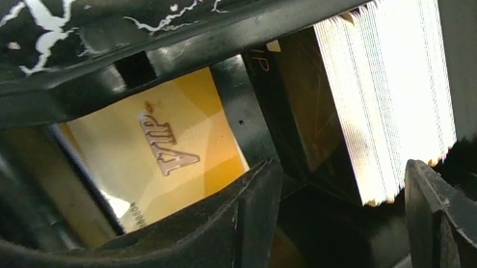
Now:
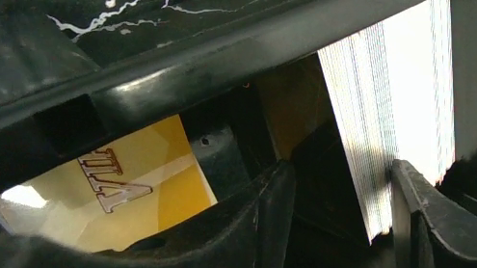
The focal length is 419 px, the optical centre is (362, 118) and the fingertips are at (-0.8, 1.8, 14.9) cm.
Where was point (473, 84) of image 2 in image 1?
[467, 72]
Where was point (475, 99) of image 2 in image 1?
[470, 86]
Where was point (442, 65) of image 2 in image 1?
[435, 54]
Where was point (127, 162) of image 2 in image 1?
[180, 134]
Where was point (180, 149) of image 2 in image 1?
[221, 127]
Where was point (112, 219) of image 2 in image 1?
[168, 180]
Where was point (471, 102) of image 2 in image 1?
[467, 89]
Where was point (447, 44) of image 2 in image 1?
[438, 36]
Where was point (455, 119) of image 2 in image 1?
[453, 103]
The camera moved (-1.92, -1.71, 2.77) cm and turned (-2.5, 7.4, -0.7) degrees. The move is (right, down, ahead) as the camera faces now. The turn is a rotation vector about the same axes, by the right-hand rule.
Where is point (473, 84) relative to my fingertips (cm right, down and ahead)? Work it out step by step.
Match in image 1: (467, 72)
Lens distortion: small
Corrected for the turn = (467, 72) rotated by (2.5, -7.4, 0.7) degrees = (412, 56)
Shift in x = 412 - 473 = -61 px
Pixels from centre = 412 - 362 = 50 px
Depth = (focal length · move right - pixels from centre · move ahead) / shift = (419 · (-1.92) - 50 · 2.77) / (-61) = (-804.48 - 138.5) / (-61) = -942.98 / (-61) = 15.5 cm
Right of the camera = (x - centre x) · depth / focal length = (473 - 362) · 15.5 / 419 = 4.1 cm
Down from the camera = (y - centre y) · depth / focal length = (84 - 118) · 15.5 / 419 = -1.3 cm
From the fingertips = (right, down, depth) - fingertips = (4.1, -1.3, 15.5) - (-0.8, 1.8, 14.9) = (4.9, -3.1, 0.6) cm
Is that point where the fingertips would close? no
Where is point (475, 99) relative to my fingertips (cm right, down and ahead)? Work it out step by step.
Match in image 1: (470, 86)
Lens distortion: small
Corrected for the turn = (470, 86) rotated by (2.5, -7.4, 0.7) degrees = (415, 69)
Shift in x = 415 - 475 = -60 px
Pixels from centre = 415 - 362 = 53 px
Depth = (focal length · move right - pixels from centre · move ahead) / shift = (419 · (-1.92) - 53 · 2.77) / (-60) = (-804.48 - 146.81) / (-60) = -951.29 / (-60) = 15.9 cm
Right of the camera = (x - centre x) · depth / focal length = (475 - 362) · 15.9 / 419 = 4.3 cm
Down from the camera = (y - centre y) · depth / focal length = (99 - 118) · 15.9 / 419 = -0.7 cm
From the fingertips = (right, down, depth) - fingertips = (4.3, -0.7, 15.9) - (-0.8, 1.8, 14.9) = (5.1, -2.5, 1.0) cm
Is that point where the fingertips would close? no
